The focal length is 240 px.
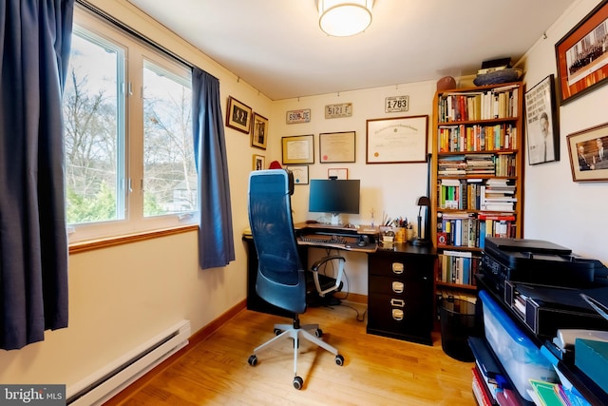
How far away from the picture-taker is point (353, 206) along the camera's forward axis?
2508 millimetres

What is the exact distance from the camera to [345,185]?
8.37 ft

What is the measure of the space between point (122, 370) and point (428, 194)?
8.73ft

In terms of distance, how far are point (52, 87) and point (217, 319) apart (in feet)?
6.27

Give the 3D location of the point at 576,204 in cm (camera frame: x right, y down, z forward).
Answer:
(152, 1, 136)

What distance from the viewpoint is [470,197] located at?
6.93 feet

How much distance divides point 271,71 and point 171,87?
898mm

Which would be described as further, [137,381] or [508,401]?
[137,381]

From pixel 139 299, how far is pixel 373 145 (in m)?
2.43

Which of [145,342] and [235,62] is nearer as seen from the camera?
[145,342]

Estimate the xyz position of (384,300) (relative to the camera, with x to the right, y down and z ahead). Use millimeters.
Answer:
(679, 828, 2062)

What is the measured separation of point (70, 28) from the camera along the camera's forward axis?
116 cm

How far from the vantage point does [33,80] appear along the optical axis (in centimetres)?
100

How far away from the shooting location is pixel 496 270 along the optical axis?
1.18m

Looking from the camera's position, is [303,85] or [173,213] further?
[303,85]

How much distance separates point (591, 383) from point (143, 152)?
7.25ft

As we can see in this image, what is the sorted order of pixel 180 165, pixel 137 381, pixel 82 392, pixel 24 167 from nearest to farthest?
pixel 24 167, pixel 82 392, pixel 137 381, pixel 180 165

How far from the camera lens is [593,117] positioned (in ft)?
4.07

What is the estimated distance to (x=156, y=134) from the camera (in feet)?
5.63

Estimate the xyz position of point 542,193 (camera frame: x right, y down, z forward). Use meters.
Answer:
(1.65, -0.07, 1.68)

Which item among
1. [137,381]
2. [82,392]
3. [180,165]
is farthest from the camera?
[180,165]

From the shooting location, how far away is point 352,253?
108 inches

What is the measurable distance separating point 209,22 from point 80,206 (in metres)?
1.37
